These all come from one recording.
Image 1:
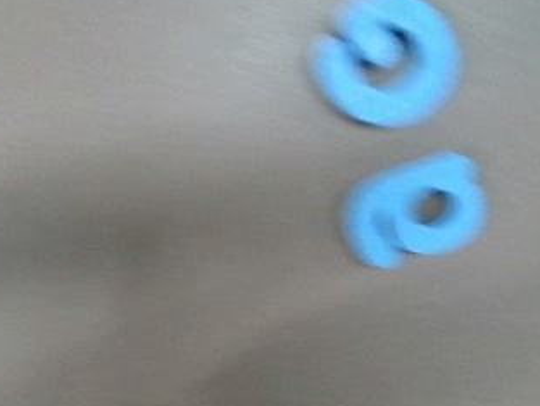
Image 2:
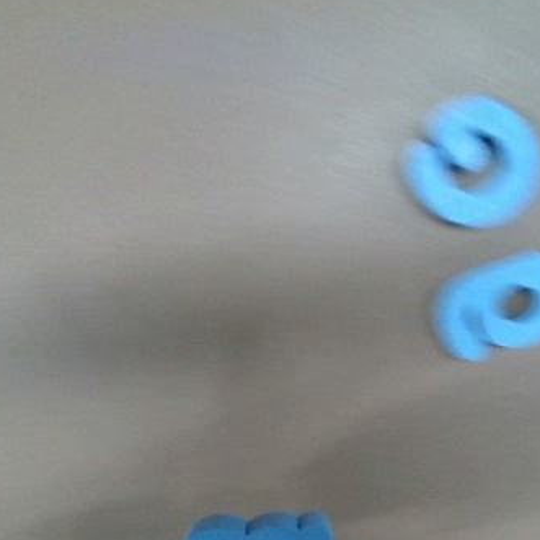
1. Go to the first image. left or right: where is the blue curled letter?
right
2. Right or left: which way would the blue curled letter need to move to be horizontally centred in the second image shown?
left
